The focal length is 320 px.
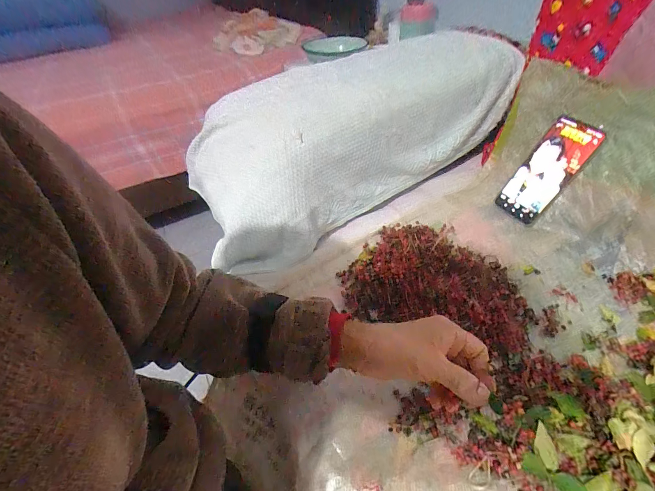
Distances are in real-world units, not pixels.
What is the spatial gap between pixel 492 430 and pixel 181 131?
3.683ft

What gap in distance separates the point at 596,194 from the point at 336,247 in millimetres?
385

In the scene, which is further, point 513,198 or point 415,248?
point 513,198

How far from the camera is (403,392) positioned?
34.6 centimetres

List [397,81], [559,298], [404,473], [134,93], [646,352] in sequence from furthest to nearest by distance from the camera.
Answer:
[134,93] → [397,81] → [559,298] → [646,352] → [404,473]

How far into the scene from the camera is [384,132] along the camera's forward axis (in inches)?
19.37

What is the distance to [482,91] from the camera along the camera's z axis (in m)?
0.564

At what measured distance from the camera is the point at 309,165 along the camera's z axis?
1.473ft

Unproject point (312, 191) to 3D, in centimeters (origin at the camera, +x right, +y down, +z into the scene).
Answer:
(-2.2, -7.9, 46.8)

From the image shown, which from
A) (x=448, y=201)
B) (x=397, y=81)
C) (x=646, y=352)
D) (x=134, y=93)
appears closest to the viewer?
(x=646, y=352)

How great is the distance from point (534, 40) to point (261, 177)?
18.80 inches

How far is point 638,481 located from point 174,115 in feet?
4.048

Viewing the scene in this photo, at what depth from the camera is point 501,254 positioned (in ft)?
1.571

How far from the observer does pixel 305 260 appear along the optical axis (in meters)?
0.499

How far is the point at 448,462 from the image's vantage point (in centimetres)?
29.8

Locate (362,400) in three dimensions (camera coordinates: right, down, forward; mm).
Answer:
(38, 166, 341)

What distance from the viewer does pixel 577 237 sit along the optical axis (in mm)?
486

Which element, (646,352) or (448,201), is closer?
(646,352)

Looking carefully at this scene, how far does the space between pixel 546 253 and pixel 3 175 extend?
1.903ft

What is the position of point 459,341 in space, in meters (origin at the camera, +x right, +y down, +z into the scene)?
(0.116, 0.084, 0.279)

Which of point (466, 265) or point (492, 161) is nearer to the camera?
point (466, 265)

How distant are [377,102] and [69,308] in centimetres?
45.1

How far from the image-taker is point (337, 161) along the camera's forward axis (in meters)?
0.473
